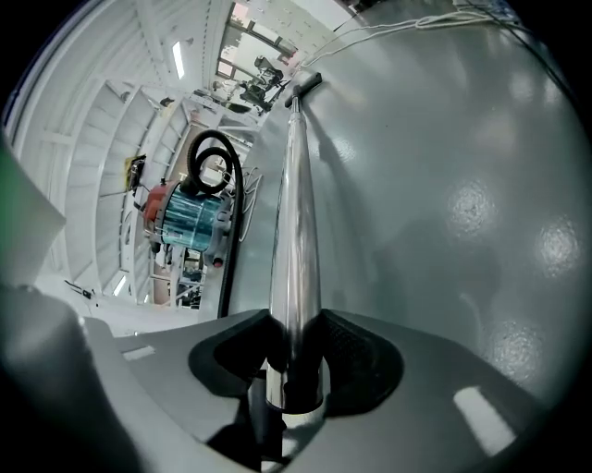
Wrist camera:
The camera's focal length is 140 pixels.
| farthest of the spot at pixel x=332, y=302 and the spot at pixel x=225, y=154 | spot at pixel x=225, y=154 |
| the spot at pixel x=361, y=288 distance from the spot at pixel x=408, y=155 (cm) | 16.2 |
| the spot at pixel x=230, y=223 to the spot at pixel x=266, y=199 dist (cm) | 24.9 |
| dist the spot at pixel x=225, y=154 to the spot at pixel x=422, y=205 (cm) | 75.6 |
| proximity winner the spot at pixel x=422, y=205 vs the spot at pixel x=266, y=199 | spot at pixel x=422, y=205 |
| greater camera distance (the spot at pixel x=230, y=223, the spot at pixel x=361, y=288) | spot at pixel x=230, y=223 |
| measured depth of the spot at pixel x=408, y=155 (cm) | 12.0 |
